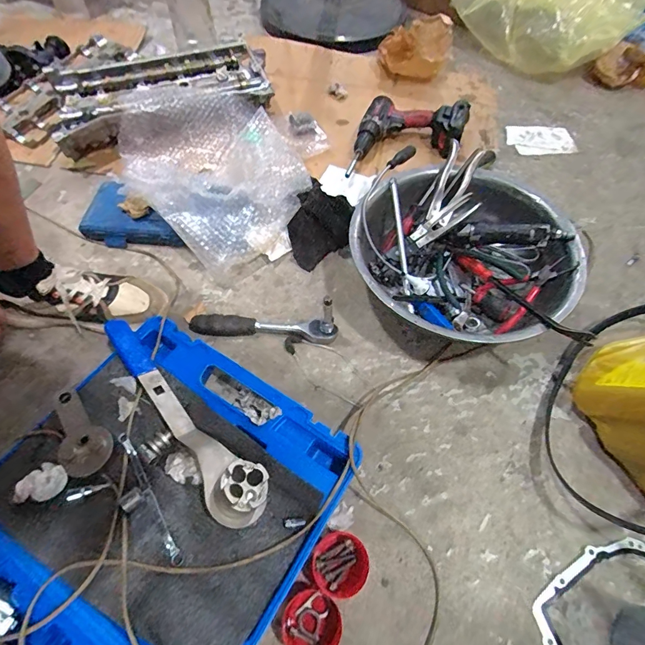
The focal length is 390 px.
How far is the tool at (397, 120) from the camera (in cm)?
85.0
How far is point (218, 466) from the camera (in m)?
0.49
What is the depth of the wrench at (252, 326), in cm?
63.6
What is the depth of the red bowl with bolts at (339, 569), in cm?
47.7
